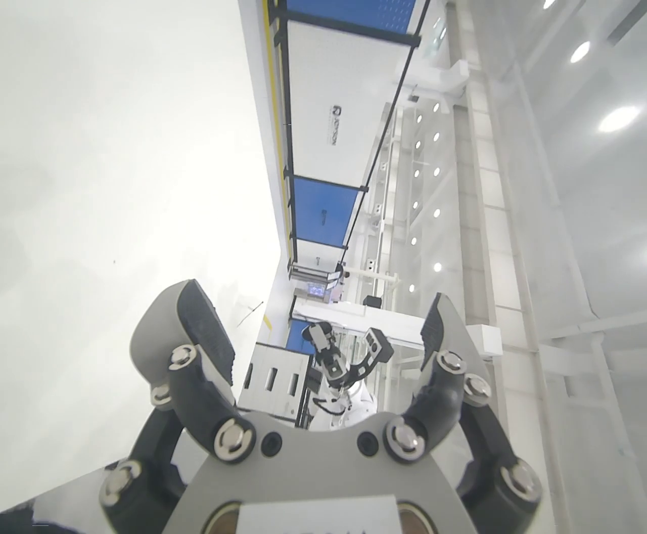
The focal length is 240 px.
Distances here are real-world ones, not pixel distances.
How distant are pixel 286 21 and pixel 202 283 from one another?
2191mm

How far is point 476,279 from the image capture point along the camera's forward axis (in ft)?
12.178

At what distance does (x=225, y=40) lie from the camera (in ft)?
0.980

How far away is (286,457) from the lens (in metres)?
0.056

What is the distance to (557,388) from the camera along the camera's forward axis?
102.51 inches

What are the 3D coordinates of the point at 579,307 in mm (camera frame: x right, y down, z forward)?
(2931, 289, 2492)

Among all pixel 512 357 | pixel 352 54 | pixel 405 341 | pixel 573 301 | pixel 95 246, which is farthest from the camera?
pixel 405 341

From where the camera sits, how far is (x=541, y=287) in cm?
299.9

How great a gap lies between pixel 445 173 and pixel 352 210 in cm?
299.6

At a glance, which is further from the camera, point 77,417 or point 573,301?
point 573,301

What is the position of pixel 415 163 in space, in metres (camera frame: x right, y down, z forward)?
(2.263, -2.818, 5.402)

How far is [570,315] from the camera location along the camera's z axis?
2576 mm

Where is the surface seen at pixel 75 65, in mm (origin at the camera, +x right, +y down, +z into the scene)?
(-168, -148, 146)

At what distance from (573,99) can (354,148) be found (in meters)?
2.931

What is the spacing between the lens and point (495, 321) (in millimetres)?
3134

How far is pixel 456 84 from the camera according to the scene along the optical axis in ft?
13.783

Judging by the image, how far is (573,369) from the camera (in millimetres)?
2449

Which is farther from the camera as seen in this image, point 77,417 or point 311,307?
point 311,307

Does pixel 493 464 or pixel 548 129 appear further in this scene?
pixel 548 129

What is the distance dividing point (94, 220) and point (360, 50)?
2245 millimetres

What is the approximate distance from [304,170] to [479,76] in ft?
15.236

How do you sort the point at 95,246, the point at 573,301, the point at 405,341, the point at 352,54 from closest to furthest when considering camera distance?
the point at 95,246 → the point at 352,54 → the point at 573,301 → the point at 405,341

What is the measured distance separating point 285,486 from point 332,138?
8.597 feet
